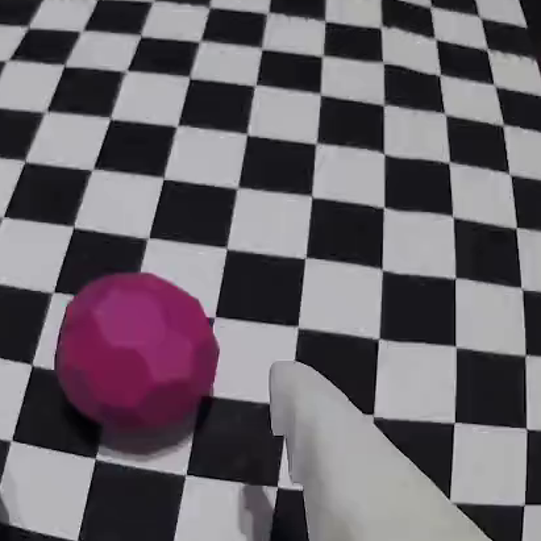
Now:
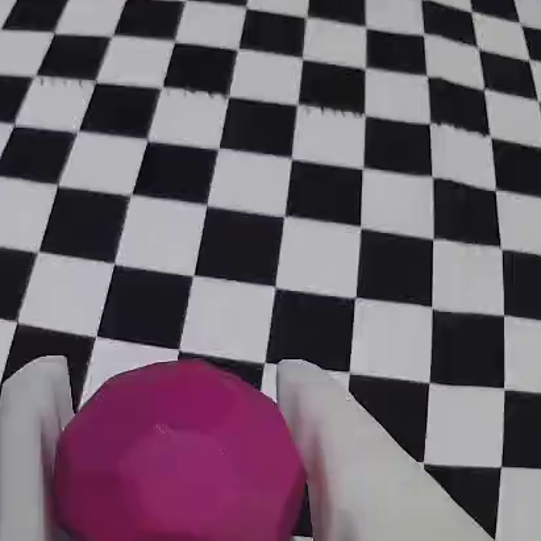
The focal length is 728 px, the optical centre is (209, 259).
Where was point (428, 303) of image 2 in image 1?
[380, 149]
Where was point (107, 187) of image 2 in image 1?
[105, 67]
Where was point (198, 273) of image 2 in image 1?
[182, 123]
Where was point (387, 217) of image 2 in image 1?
[344, 89]
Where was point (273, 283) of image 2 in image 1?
[245, 131]
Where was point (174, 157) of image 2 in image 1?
[162, 47]
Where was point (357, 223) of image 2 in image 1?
[317, 91]
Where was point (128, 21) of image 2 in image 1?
out of view
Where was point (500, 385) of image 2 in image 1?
[449, 212]
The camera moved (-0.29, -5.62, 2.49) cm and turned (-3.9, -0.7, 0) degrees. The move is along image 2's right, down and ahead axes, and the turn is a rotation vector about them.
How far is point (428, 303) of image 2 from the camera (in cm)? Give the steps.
Match in image 1: (380, 149)
Lens distortion: too large to triangulate
Depth by eye ≈ 17.5 cm
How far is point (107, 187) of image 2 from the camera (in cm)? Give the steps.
Match in image 1: (105, 67)
Lens distortion: too large to triangulate
Depth by eye ≈ 19.0 cm
